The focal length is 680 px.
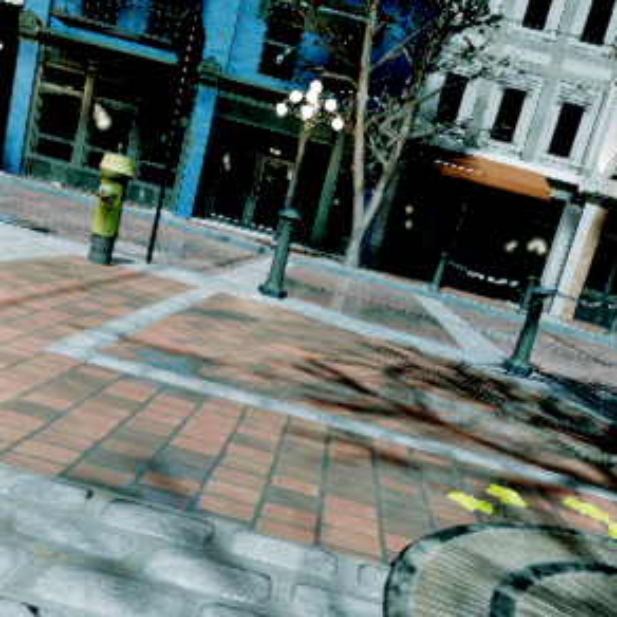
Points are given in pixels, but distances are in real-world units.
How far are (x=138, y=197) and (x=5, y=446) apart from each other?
18.2 m

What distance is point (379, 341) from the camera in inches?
260

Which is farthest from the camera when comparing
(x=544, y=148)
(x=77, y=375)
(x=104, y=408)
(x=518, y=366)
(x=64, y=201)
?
(x=544, y=148)

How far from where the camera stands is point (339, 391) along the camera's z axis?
368 cm

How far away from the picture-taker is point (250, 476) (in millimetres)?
2209

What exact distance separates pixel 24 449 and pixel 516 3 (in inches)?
785

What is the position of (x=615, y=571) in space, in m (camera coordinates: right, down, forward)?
(0.99, 0.85, 2.11)

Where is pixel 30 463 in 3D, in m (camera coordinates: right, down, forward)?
(-0.80, 0.45, 1.90)

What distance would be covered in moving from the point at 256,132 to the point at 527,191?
7708mm

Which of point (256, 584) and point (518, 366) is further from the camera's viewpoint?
point (518, 366)

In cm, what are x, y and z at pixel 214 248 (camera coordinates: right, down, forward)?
(-182, -110, 1319)

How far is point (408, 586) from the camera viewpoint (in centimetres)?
168

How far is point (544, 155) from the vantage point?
18.9 m

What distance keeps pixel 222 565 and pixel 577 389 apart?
5738mm

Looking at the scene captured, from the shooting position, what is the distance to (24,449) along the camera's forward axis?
199cm

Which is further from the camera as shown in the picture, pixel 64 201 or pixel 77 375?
pixel 64 201

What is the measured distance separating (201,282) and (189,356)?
308cm

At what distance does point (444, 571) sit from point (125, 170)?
5106 mm

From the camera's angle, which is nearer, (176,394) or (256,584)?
(256,584)

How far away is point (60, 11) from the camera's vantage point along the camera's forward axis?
18.4 metres

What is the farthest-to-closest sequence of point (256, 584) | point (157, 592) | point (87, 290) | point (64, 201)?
1. point (64, 201)
2. point (87, 290)
3. point (256, 584)
4. point (157, 592)

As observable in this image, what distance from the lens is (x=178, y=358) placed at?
3536mm

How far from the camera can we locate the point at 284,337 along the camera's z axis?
16.0 ft
